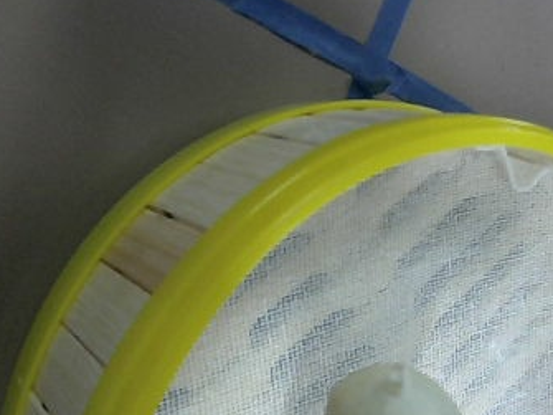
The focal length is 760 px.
1. Looking at this photo, what's the depth of the spot at (476, 199), in inches?
8.9 inches
2. Find the depth of the spot at (157, 374). Use inches.
6.1 inches
3. Please tell me the depth of the spot at (304, 141) as seen from the camera. Use inches.
7.6 inches
4. Guess how far the spot at (469, 101) is from the lens. Use inches.
10.6 inches
5. farther from camera: the spot at (293, 47) or the spot at (32, 367)?
The spot at (293, 47)
6. How far do you reckon the spot at (32, 367) is from the spot at (316, 190), in inches?
3.4 inches
7. Tell me the distance between the camera and the spot at (316, 190). Use inches.
6.6 inches
